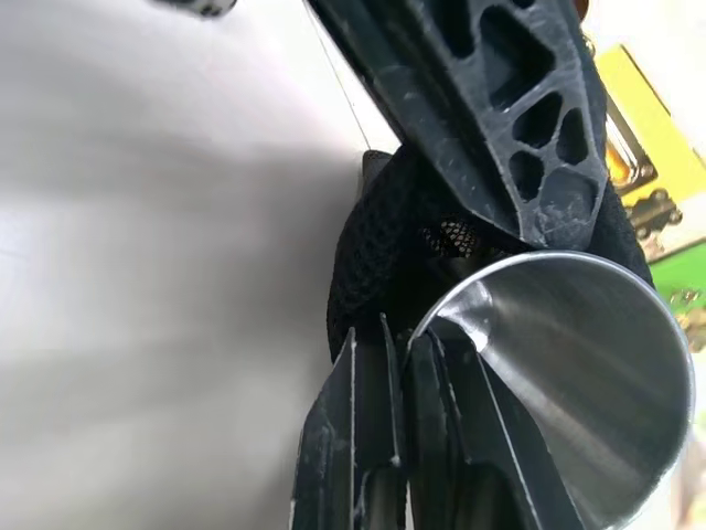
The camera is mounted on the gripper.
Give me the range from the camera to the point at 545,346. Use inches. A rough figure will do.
Close to 4 in.

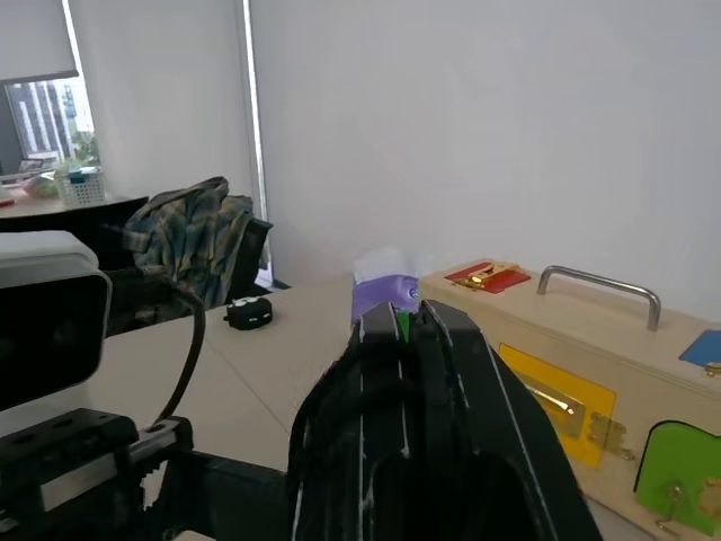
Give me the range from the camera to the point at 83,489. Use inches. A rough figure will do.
Close to 5 in.

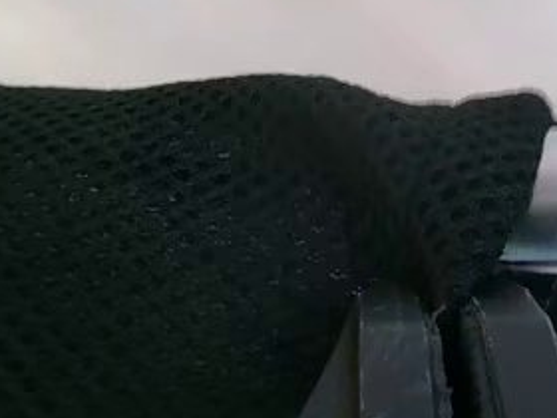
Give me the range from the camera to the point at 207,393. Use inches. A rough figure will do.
Close to 4 in.

